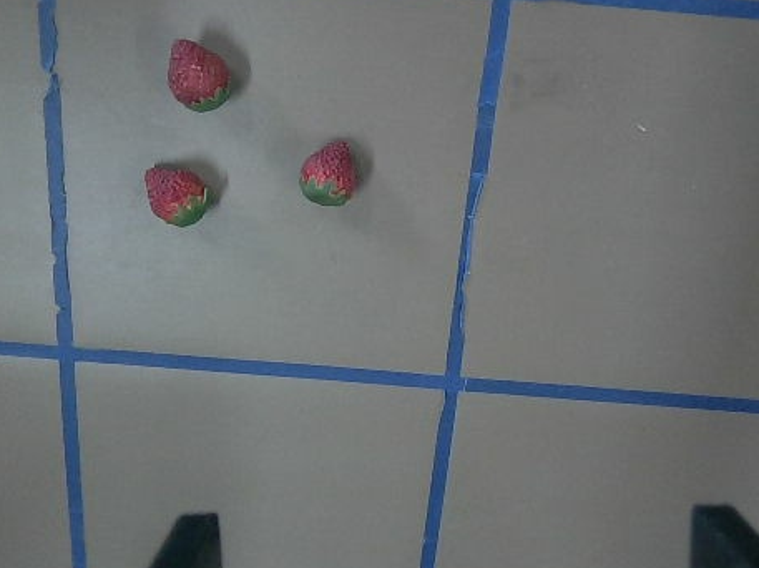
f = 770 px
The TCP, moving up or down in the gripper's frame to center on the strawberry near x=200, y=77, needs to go 121 mm up.
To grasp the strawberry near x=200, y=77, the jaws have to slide left.
